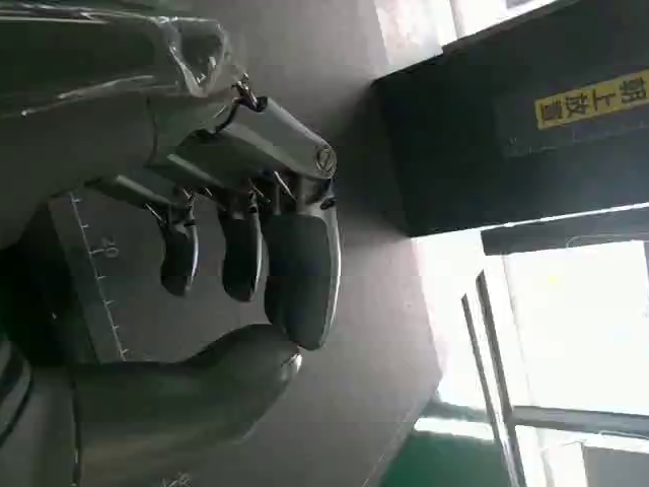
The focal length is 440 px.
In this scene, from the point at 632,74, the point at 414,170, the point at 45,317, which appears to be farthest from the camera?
the point at 414,170

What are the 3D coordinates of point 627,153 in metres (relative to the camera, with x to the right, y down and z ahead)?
(0.205, -0.061, 0.301)

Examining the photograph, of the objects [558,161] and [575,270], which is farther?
[575,270]

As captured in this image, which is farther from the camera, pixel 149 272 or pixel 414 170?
pixel 414 170

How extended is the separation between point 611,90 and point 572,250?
2.21m

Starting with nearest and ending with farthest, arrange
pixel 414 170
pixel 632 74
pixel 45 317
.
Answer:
1. pixel 45 317
2. pixel 632 74
3. pixel 414 170

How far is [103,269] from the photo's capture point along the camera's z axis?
0.499ft

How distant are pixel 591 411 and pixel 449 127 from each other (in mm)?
2584

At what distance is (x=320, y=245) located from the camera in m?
0.14

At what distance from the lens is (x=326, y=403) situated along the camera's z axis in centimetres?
26.5

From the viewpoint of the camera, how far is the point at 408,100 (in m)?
0.38

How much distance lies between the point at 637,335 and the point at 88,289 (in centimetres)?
260.3

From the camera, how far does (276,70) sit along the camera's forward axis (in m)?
0.26

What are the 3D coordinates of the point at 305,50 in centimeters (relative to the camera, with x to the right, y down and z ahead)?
(-1.3, -13.4, 30.0)

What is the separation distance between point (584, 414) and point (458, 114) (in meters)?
2.61

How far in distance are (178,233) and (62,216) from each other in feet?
0.14

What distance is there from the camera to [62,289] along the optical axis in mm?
141

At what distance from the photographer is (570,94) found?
31.2 cm

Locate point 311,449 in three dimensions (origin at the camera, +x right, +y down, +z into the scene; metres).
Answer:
(-0.007, 0.118, 0.246)

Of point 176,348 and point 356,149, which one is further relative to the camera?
point 356,149

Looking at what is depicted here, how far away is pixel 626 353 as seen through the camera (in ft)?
7.22

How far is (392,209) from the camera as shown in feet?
1.26

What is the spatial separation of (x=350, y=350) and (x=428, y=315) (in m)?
0.16
